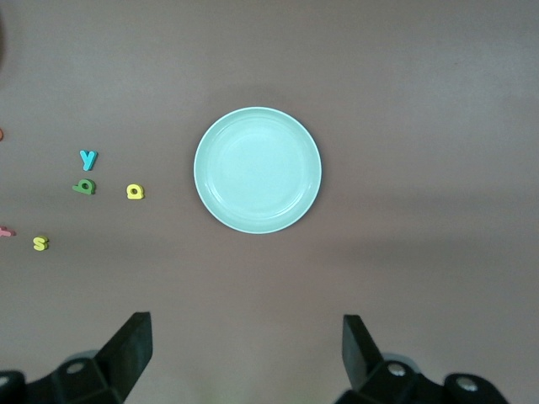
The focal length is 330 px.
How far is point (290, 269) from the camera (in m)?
0.570
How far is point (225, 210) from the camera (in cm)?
53.8
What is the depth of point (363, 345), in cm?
12.0
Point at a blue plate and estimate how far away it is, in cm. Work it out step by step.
Position in the image: (257, 159)
Edge pixels: (212, 125), (302, 215)
Apparent span = √((302 − 212)² + (215 − 125)²) = 127 px
Real span ≈ 19.8 cm
Distance from the camera = focal length × real span ÷ apparent span = 330 × 19.8 ÷ 127 = 51.4 cm
